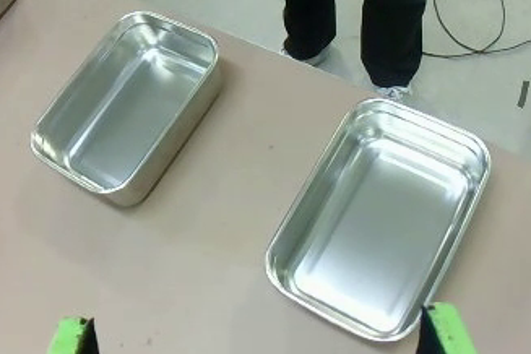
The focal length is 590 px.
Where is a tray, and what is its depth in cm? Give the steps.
Pixel: (362, 249)
Edges: (310, 176), (450, 256)
Apparent span = √((450 - 310)² + (256 - 176)²) = 161 px
Actual span ≈ 13.4 cm
Distance = focal length · actual span / apparent span = 590 · 13.4 / 161 = 49.1 cm
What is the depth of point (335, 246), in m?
0.496
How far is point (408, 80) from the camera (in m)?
1.492
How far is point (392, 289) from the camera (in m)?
0.468
